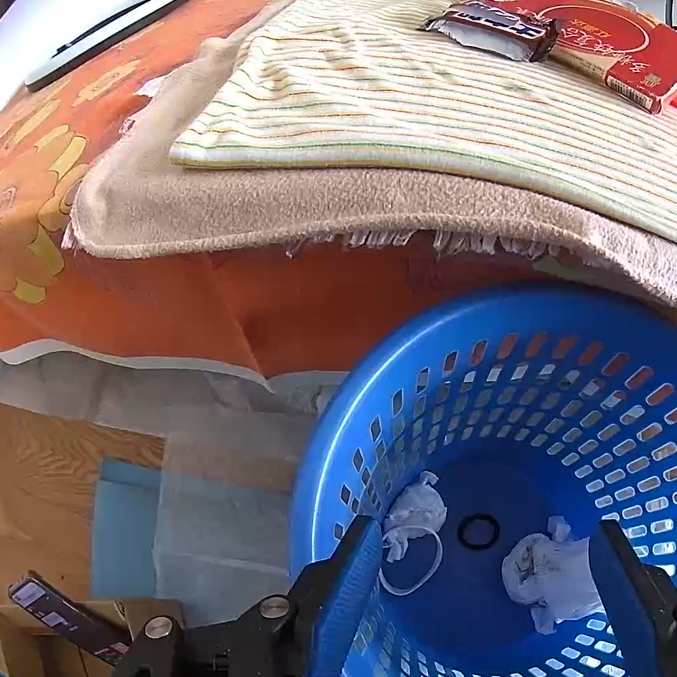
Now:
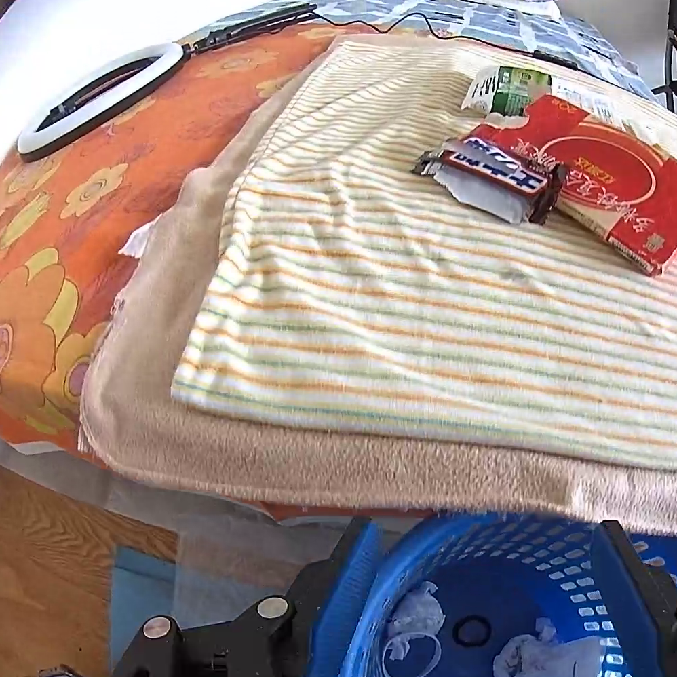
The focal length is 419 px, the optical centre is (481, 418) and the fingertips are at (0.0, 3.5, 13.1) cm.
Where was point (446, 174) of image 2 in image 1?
[450, 28]
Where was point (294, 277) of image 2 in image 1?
[303, 79]
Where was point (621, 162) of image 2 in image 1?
[615, 23]
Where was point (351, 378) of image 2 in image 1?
[354, 127]
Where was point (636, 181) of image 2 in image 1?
[630, 37]
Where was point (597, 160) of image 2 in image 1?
[592, 21]
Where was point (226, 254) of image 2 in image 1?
[239, 68]
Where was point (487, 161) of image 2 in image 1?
[488, 17]
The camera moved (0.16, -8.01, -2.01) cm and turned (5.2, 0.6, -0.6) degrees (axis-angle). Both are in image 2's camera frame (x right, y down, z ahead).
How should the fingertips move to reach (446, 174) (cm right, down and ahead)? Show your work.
In image 1: (450, 28)
Lens distortion: too large to triangulate
Depth ≈ 20.6 cm
Right of the camera ≈ -2.0 cm
Down from the camera ≈ -13.7 cm
Offset = (right, down, depth) - fingertips = (-2.0, -13.7, 20.6) - (0.0, 3.5, 13.1) = (-2.0, -17.2, 7.5) cm
Would closing now pinch that exact spot? no
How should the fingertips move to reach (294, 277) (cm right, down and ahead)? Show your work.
In image 1: (303, 79)
Lens distortion: too large to triangulate
Depth ≈ 16.2 cm
Right of the camera ≈ -8.1 cm
Down from the camera ≈ -6.2 cm
Offset = (right, down, depth) - fingertips = (-8.1, -6.2, 16.2) - (0.0, 3.5, 13.1) = (-8.1, -9.7, 3.1) cm
Would closing now pinch that exact spot? no
